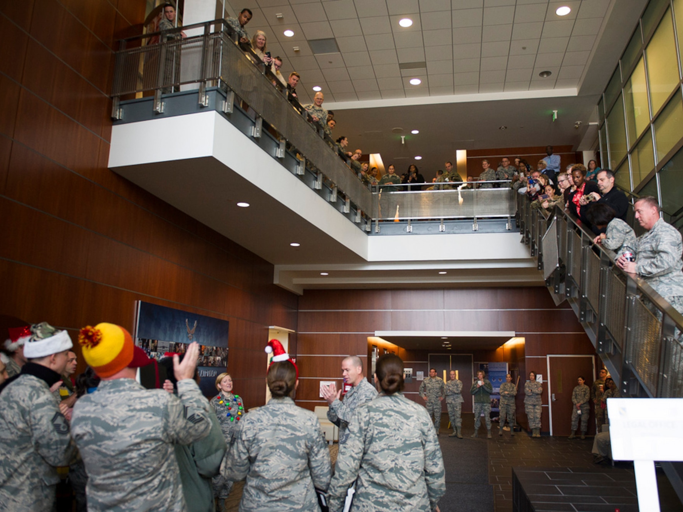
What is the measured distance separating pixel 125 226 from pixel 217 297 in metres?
2.90

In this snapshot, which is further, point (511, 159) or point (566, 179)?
point (511, 159)

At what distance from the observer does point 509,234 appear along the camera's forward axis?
1097 centimetres

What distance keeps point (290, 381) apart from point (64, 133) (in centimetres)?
446

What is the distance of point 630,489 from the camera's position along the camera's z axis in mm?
5285

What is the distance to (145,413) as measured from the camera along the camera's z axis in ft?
7.55

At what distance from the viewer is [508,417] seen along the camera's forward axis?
13.5 metres

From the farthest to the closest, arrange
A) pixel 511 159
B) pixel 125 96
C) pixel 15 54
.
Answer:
pixel 511 159 → pixel 125 96 → pixel 15 54

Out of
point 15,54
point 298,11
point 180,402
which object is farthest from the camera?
point 298,11

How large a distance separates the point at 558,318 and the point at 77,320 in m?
11.4

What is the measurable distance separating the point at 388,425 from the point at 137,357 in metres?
1.35

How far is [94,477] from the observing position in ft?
7.56

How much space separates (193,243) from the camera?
8637mm

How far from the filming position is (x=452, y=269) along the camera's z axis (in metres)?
11.9

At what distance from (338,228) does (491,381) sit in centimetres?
1403

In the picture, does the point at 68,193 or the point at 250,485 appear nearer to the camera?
the point at 250,485

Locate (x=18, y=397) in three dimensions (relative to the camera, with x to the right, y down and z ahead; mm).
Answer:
(-1640, 718, 2661)

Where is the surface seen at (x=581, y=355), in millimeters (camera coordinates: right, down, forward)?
(6061, 2501, 13109)

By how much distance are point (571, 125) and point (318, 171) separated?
8793 millimetres

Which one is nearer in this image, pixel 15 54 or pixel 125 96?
pixel 15 54

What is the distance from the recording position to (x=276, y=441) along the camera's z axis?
107 inches

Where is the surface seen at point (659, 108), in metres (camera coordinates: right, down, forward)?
(5.58, -2.59, 9.10)

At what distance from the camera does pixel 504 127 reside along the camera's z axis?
1453cm
